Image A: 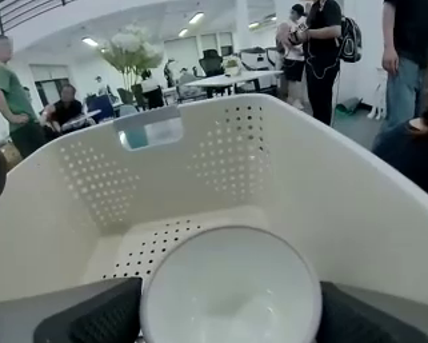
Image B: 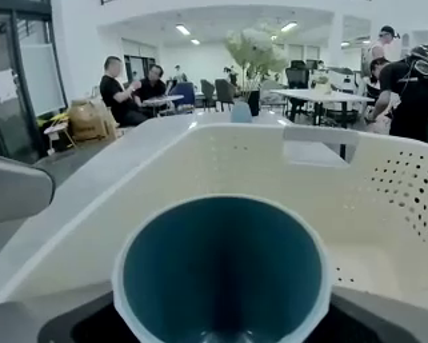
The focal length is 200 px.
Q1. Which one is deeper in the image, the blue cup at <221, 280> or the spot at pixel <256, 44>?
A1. spot at pixel <256, 44>

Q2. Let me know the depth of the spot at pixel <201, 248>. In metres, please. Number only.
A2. 0.09

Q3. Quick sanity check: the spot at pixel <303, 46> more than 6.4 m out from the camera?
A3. no

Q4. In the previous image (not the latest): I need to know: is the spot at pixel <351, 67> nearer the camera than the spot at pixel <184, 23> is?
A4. yes

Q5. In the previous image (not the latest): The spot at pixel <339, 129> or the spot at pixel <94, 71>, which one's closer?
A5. spot at pixel <339, 129>

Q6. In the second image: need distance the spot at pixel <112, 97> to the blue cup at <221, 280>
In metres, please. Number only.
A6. 2.61

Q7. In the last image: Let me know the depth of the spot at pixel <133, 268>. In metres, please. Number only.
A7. 0.07

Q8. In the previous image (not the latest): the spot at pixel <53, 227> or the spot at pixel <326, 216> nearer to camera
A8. spot at pixel <326, 216>

